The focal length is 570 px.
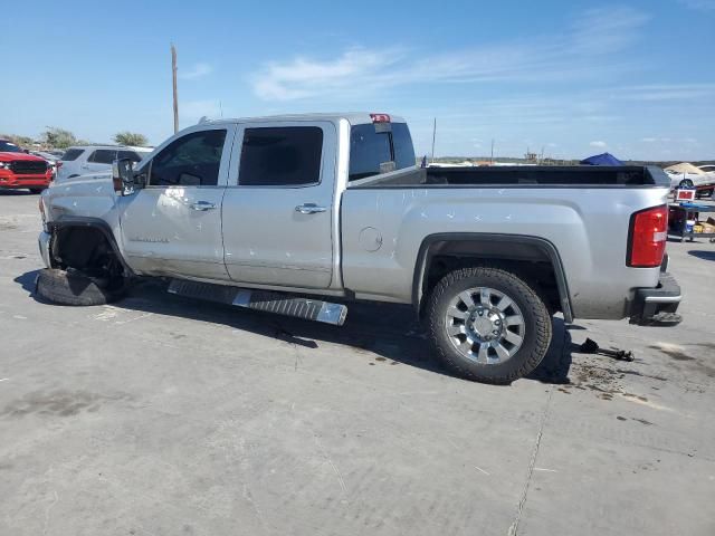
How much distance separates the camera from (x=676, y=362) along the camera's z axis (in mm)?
4965

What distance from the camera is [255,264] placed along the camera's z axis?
5023mm

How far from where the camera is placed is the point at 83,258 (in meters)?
6.36

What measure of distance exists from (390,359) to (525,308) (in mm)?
1279

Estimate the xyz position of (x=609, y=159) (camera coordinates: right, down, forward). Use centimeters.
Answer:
(601, -260, 1355)

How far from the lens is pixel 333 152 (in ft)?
15.3

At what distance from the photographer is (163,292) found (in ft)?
22.6

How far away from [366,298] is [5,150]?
19.2m

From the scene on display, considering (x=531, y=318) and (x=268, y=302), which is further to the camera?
(x=268, y=302)

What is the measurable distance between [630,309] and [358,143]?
253 cm

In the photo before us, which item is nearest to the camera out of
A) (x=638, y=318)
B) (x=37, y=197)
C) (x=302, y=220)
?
(x=638, y=318)

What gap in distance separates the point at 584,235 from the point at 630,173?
155 cm

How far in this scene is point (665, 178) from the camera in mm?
4242

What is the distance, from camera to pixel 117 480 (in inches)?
116

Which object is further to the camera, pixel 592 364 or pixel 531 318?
pixel 592 364

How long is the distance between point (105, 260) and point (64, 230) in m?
0.57

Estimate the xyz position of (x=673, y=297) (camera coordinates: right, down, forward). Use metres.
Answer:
(2.11, 0.20, 3.80)

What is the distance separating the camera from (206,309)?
6.21 metres

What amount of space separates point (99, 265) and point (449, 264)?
13.6ft

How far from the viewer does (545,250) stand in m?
3.94

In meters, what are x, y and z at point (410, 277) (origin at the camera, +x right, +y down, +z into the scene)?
(0.41, 0.07, 4.43)

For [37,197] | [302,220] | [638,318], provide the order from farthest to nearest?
[37,197] → [302,220] → [638,318]
